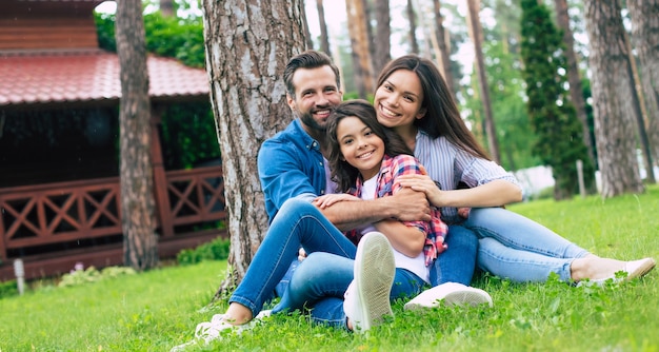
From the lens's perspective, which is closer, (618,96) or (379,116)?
(379,116)

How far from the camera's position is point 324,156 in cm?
482

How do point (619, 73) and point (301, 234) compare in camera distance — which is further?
point (619, 73)

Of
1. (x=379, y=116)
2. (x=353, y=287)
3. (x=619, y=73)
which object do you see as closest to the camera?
(x=353, y=287)

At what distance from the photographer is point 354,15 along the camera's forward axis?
26906 millimetres

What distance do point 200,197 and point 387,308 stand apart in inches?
439

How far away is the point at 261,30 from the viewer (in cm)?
566

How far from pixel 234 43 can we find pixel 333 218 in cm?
198

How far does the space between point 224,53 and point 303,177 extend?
158cm

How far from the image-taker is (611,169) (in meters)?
12.4

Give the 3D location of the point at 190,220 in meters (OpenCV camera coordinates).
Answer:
(-2.57, 0.82, 14.45)

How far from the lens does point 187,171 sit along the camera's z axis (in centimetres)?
1456

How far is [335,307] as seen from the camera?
401 cm

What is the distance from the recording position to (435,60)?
4631 cm

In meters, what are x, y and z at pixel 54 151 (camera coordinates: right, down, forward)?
(-5.63, -0.51, 16.05)

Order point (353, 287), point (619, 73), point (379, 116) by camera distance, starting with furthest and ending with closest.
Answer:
1. point (619, 73)
2. point (379, 116)
3. point (353, 287)

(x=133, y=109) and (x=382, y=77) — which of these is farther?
(x=133, y=109)

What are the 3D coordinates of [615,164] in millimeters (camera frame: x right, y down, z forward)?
(4522, -175, 12422)

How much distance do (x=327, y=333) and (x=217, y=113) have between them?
96.1 inches

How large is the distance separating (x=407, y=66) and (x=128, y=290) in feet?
20.4

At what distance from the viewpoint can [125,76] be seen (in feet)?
41.1

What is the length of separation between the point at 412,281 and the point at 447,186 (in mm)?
710

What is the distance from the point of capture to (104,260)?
13.7 meters
